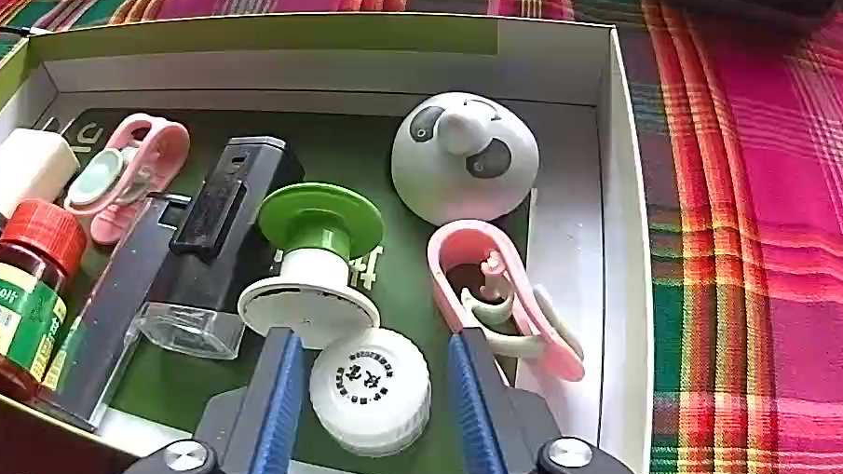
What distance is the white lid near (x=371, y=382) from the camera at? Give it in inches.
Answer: 4.8 inches.
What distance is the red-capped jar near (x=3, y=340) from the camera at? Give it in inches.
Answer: 5.0 inches.
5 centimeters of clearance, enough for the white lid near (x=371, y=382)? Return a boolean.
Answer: True
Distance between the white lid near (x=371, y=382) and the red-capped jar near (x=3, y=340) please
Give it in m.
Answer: 0.098 meters.
